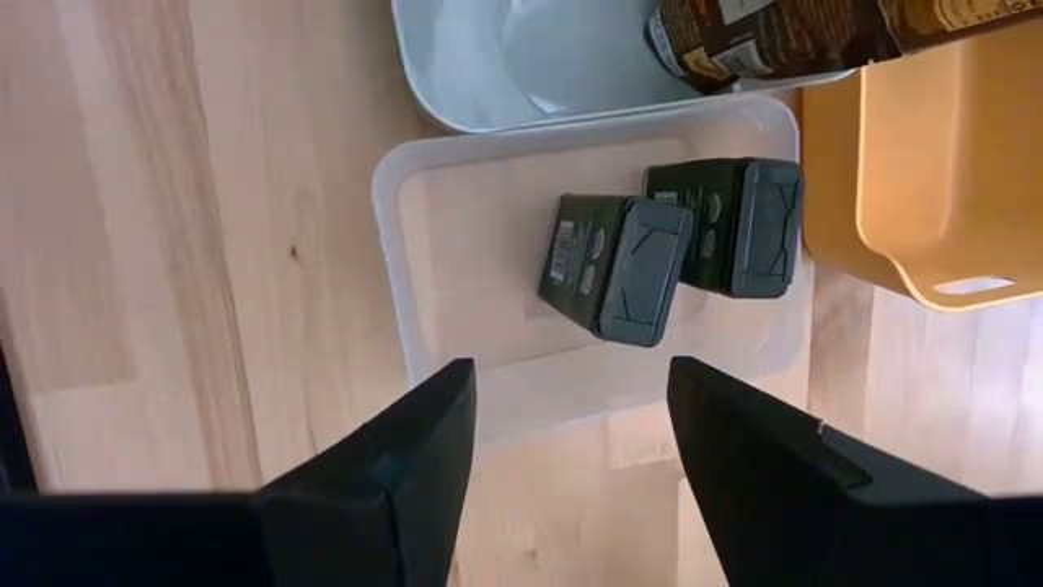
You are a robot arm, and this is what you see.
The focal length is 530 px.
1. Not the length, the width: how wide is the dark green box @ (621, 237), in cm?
5.4 cm wide.
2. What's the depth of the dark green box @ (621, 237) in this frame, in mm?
Roughly 204 mm from the viewpoint.
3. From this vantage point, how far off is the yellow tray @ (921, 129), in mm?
It's 324 mm away.
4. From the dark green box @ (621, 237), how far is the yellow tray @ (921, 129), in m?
That's roughly 0.254 m.
